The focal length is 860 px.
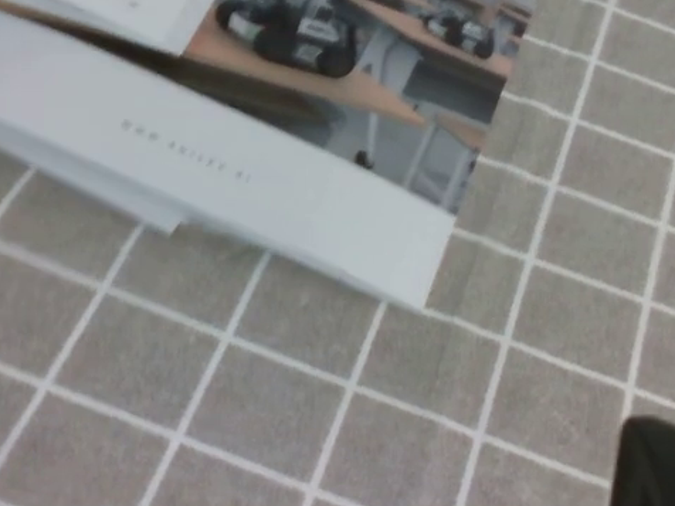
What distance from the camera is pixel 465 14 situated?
0.406 metres

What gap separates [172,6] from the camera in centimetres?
35.6

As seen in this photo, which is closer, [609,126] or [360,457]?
[360,457]

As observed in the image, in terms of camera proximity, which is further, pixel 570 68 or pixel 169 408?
pixel 570 68

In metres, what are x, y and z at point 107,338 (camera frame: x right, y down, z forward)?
(-0.081, 0.030, 0.304)

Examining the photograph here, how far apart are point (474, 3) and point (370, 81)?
77 millimetres

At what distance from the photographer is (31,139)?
1.075ft

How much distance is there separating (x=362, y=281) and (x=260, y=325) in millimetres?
44

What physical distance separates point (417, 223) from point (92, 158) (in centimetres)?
12.9

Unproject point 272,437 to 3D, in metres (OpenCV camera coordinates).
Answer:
(-0.022, 0.063, 0.296)

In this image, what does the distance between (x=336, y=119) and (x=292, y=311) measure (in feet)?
0.291

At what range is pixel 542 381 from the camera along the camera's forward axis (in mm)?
323

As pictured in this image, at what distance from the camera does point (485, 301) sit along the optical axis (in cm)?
33.5

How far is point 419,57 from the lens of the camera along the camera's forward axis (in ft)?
1.267

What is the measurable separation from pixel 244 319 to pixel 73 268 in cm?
6.5

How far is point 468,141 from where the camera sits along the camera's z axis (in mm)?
373

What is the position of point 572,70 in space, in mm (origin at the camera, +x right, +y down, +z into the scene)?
(110, -86, 404)

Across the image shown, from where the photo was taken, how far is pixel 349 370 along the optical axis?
0.312 metres

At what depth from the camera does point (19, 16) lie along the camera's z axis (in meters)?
0.346

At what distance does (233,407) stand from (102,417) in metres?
0.044
